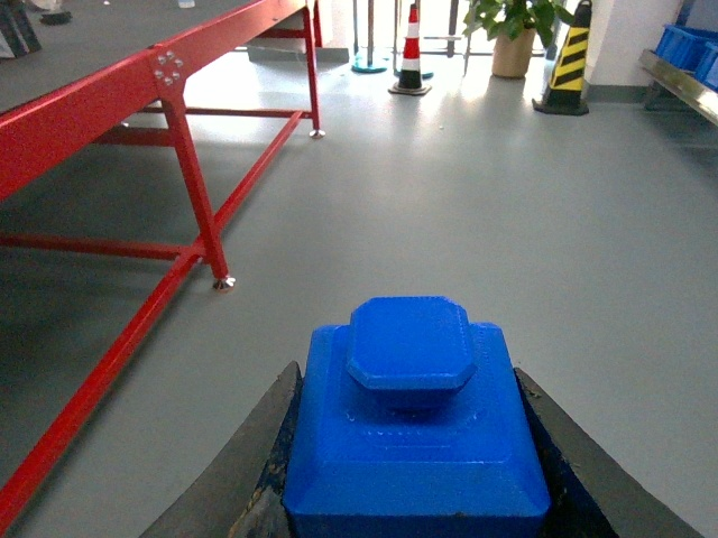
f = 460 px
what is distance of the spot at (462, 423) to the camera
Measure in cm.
8 cm
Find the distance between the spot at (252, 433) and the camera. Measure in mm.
74 mm
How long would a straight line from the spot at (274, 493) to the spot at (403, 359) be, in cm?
3 cm
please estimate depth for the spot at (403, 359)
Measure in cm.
7 cm
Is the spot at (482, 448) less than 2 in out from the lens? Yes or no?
No
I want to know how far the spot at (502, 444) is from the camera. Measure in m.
0.07 m
